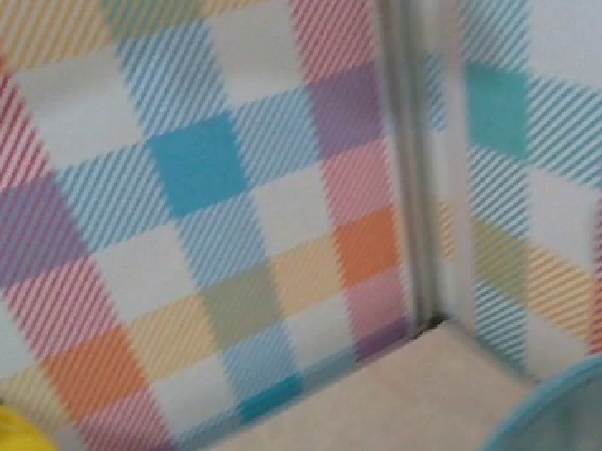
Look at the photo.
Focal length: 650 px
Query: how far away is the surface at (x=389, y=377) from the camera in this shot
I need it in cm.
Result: Approx. 76.4 cm.
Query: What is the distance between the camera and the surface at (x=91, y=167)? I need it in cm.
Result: Approx. 61.1 cm.
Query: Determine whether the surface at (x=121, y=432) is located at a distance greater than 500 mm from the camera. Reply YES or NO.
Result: YES.
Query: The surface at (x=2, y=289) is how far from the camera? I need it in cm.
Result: Approx. 60.9 cm.
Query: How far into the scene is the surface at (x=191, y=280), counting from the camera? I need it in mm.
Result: Approx. 703 mm.
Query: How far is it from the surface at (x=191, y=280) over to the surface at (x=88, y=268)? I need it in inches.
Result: Approx. 4.3 in.
